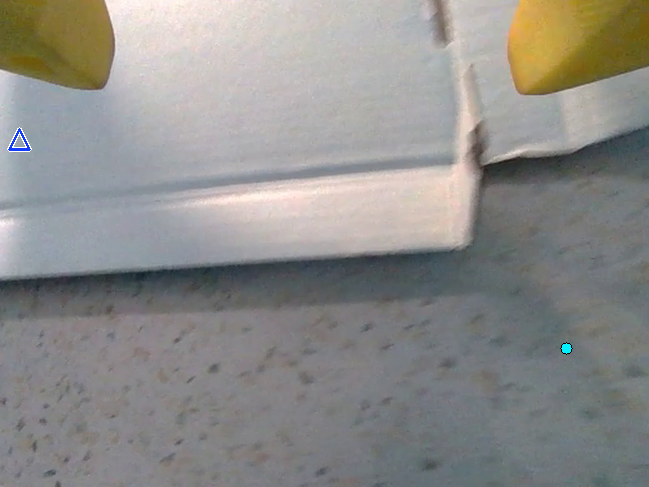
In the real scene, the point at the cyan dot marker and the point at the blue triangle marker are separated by 195 mm, point to point.
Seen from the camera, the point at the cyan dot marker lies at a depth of 115 mm.
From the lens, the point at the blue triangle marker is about 181 mm away.
